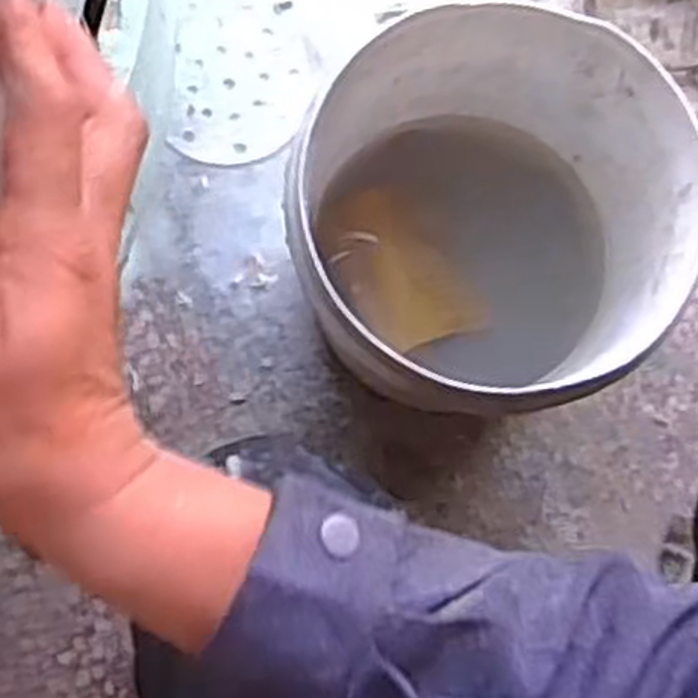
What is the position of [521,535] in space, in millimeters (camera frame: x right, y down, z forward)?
(140, 151, 901)

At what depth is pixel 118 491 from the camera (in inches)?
13.60

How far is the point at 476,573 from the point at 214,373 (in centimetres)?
55.7

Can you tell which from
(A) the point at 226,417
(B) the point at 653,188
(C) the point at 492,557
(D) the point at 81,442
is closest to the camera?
(D) the point at 81,442

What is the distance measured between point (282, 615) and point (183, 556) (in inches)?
1.44

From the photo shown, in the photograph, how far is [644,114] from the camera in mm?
732

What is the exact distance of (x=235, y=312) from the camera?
916 millimetres

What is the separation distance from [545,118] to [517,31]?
0.109 metres

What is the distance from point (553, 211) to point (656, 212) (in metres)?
0.173

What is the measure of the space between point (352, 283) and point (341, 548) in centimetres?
50.8

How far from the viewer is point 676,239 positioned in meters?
0.723

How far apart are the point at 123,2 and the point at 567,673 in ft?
1.245

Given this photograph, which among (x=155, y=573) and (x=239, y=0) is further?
(x=239, y=0)

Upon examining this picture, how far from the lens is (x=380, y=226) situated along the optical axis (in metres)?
0.889

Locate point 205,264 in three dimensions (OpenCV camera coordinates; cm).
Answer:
(-12.4, -7.3, 92.2)

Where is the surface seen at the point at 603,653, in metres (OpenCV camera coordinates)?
(0.082, 0.098, 0.360)

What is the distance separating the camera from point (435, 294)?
0.842m

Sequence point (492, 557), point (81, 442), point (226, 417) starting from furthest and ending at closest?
point (226, 417)
point (492, 557)
point (81, 442)

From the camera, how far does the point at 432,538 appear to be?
0.384 metres

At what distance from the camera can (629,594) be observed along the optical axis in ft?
1.233

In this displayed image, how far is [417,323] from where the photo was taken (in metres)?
0.823

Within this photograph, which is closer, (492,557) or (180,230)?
(492,557)
